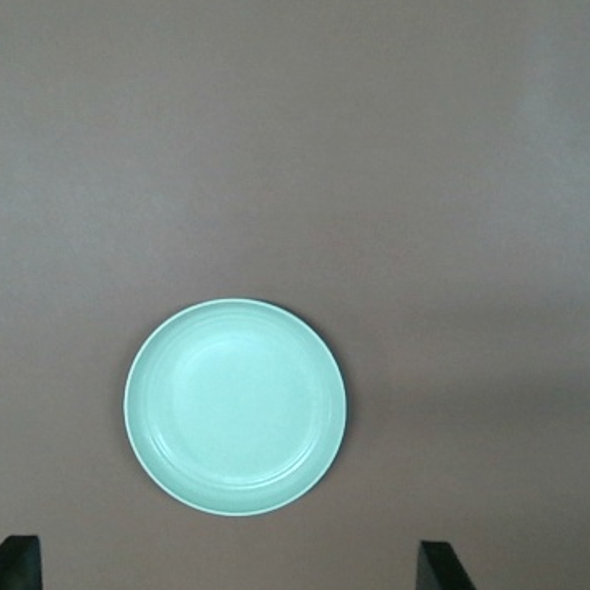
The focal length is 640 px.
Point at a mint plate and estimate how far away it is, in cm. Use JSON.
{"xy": [234, 405], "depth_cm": 59.1}
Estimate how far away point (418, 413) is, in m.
0.592
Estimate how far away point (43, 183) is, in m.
0.575
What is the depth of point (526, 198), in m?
0.568
